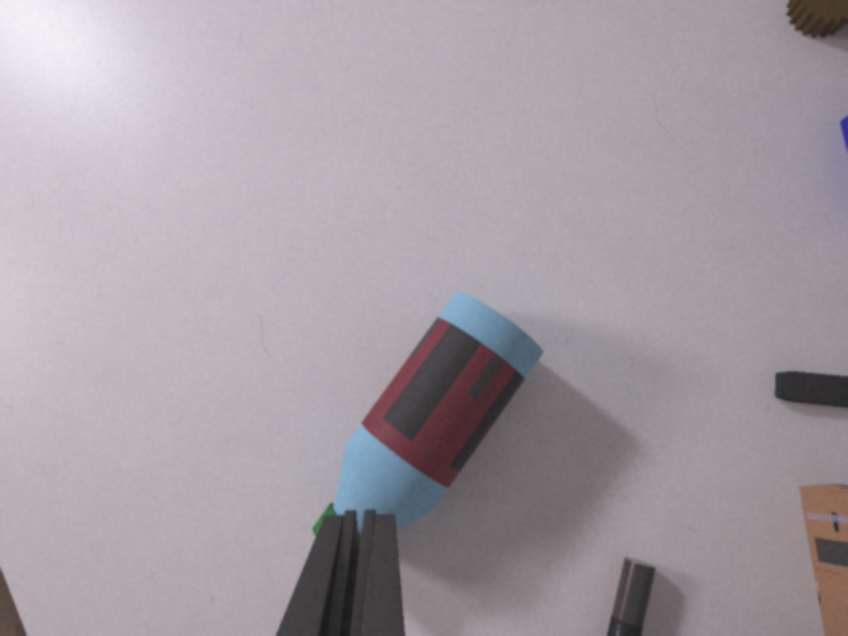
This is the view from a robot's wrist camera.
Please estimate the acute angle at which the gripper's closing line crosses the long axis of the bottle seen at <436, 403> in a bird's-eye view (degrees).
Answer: 53 deg.
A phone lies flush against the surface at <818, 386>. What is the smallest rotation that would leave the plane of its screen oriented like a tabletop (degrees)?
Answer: 0 deg.
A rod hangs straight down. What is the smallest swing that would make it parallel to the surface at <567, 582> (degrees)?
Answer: 90 deg.
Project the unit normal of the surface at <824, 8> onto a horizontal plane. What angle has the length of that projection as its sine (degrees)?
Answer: 0 deg.
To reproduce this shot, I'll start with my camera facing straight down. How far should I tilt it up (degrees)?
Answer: 11 deg.
